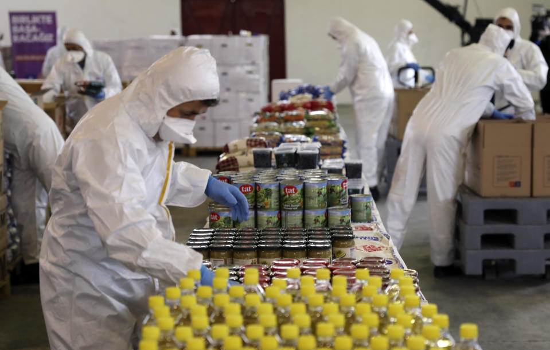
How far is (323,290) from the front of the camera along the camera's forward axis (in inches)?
77.1

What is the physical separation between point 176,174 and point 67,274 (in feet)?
2.05

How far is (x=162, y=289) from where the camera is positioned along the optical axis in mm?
2270

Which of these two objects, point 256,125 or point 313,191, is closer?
point 313,191

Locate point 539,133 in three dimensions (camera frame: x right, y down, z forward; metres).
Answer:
(1.93, -0.30, 4.70)

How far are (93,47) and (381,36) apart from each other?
30.1 feet

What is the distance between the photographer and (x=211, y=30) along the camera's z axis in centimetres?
1703

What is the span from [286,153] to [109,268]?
1673 millimetres

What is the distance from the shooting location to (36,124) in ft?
16.2

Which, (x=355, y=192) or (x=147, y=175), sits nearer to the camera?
(x=147, y=175)

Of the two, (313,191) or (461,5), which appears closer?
(313,191)

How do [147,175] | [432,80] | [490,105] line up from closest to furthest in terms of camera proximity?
[147,175], [490,105], [432,80]

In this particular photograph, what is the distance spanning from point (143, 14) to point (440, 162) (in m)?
13.6

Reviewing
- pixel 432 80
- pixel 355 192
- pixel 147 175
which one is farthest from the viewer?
pixel 432 80

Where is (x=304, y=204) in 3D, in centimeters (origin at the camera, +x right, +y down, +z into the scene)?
(14, 14, 313)

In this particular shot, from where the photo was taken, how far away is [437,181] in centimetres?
506

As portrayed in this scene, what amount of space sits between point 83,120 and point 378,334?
1.31m

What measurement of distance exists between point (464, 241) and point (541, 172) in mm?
759

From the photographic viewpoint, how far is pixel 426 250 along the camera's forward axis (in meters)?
5.92

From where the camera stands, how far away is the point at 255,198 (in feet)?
10.3

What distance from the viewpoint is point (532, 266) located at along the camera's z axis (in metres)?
4.86

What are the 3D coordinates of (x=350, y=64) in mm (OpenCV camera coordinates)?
(940, -1372, 8031)

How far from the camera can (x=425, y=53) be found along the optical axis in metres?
17.4
